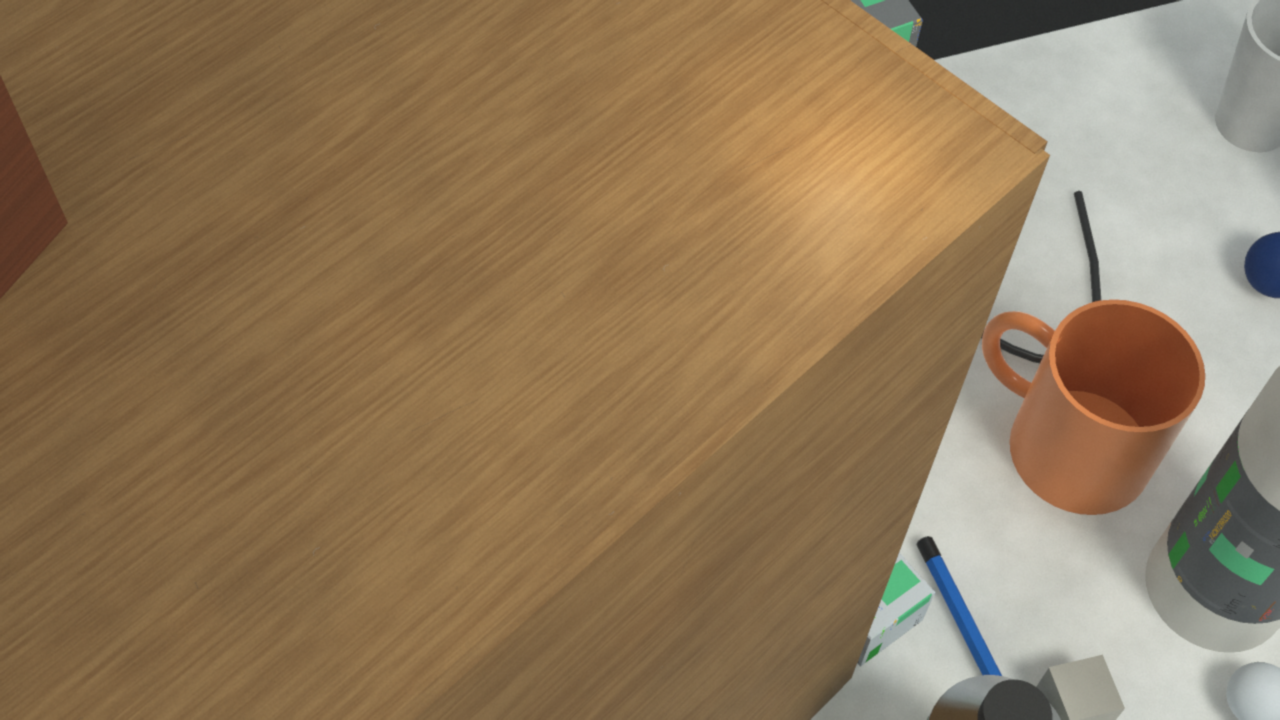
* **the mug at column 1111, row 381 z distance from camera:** 93.2 centimeters
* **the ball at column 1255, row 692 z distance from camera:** 82.7 centimeters
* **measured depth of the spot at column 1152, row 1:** 241.8 centimeters
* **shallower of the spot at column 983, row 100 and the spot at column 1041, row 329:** the spot at column 983, row 100
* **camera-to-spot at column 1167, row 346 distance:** 87.9 centimeters
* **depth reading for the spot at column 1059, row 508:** 91.4 centimeters
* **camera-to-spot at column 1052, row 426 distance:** 86.6 centimeters
